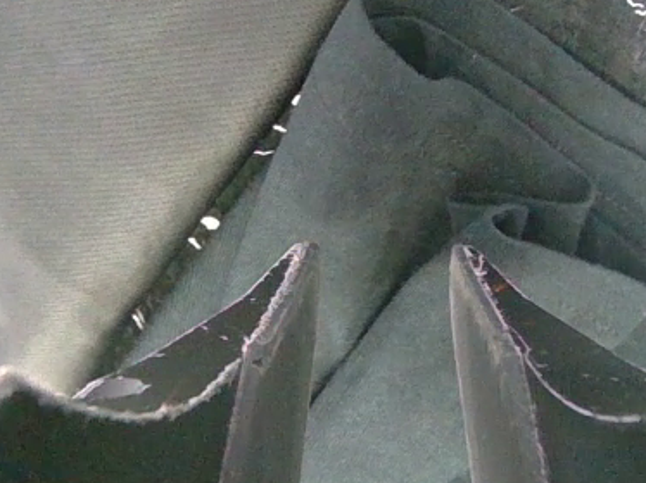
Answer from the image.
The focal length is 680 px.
The camera's distance to the cloth at (446, 128) comes out to 16.0 centimeters.
